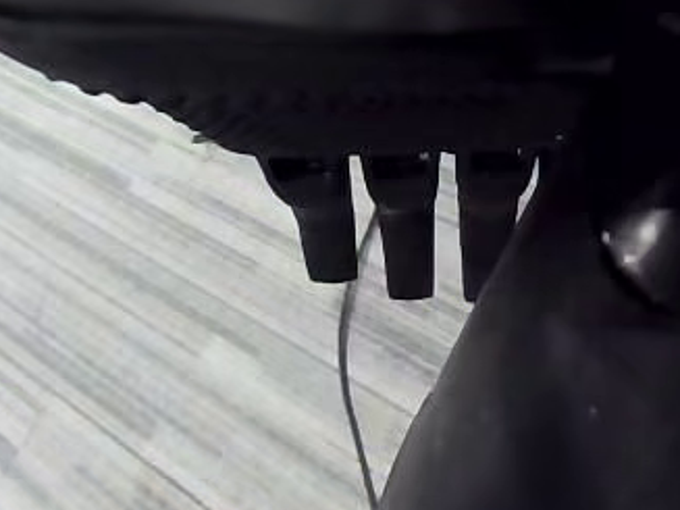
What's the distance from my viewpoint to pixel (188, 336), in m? 0.811
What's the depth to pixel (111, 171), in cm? 96.5
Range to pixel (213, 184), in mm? 878
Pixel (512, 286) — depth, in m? 0.063
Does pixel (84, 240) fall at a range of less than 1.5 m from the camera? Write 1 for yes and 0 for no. 1
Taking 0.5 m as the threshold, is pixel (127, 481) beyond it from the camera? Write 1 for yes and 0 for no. 1
